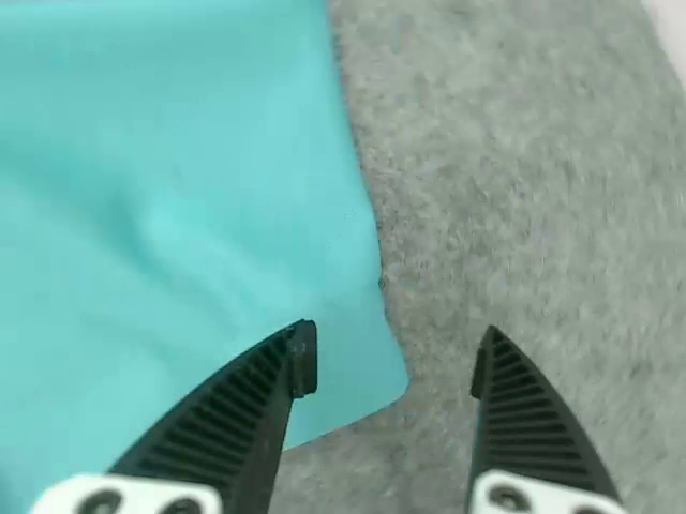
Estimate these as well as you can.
(1) Is pixel <400, 245> at less than 12 cm from the camera?
Solution: no
(2) What's the depth of pixel <367, 201> in this frame?
Solution: 19.6 cm
(3) Quick check: how far is pixel <367, 201> from pixel <294, 300>?
Solution: 5.0 cm
(4) What's the camera's distance to pixel <55, 34>?
Solution: 15.3 cm
(5) Quick one: how much further out is pixel <563, 146> than pixel <294, 300>?
Solution: 5.0 cm
